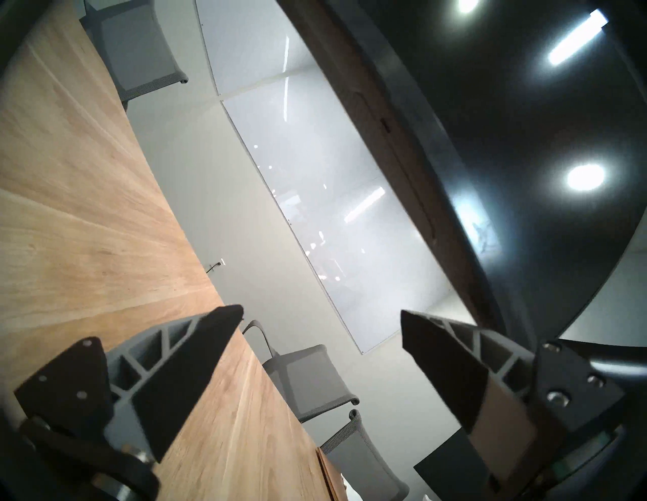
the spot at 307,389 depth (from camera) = 1.08 metres
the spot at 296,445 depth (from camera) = 0.43 metres
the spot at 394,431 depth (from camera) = 2.08 metres
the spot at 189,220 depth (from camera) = 2.23 metres
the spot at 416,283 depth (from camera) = 2.54 metres
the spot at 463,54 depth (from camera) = 0.08 metres
